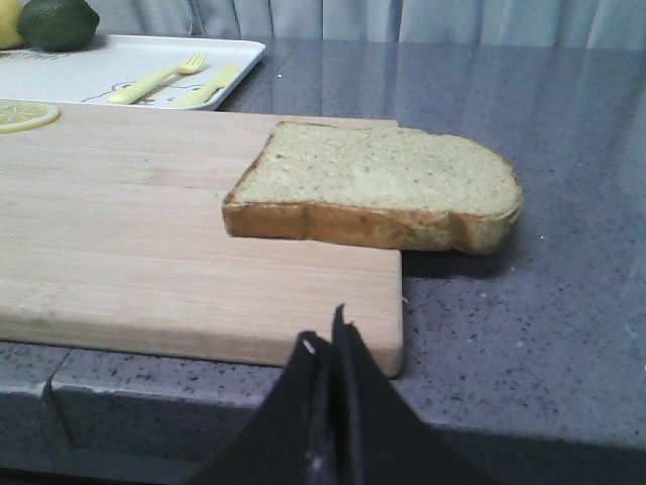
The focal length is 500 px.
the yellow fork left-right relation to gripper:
left
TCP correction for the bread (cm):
2.3 to the right, 0.2 up
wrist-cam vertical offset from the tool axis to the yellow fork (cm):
3.6 up
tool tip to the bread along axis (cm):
13.8
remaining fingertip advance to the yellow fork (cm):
39.9
